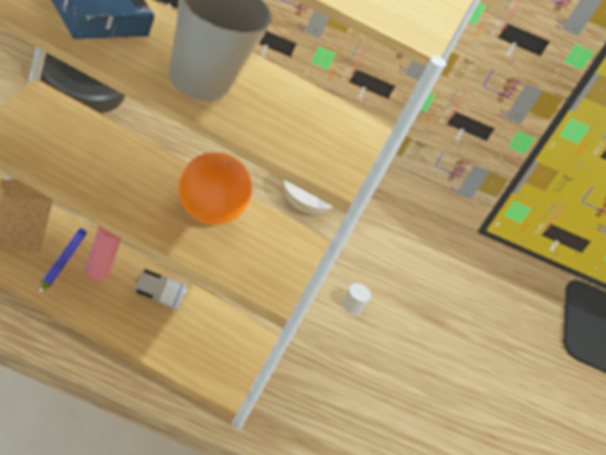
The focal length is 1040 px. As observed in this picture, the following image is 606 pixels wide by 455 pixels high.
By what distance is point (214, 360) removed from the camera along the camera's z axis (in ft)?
4.14

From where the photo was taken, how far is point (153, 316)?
4.187 feet

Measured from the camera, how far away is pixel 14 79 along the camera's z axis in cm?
151.3

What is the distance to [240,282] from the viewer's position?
1.12m

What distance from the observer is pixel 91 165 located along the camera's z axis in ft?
3.82

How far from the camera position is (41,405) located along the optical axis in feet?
6.41

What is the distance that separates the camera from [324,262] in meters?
1.03

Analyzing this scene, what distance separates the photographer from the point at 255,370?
50.24 inches

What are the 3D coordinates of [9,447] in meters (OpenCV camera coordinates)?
(-0.539, 0.405, 1.864)

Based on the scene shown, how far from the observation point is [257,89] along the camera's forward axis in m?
1.07

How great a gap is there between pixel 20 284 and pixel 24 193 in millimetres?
112

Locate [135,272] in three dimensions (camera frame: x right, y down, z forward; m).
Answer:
(-0.215, 0.058, 1.316)

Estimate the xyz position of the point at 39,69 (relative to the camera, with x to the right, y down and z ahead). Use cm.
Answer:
(-31.6, -19.0, 122.2)
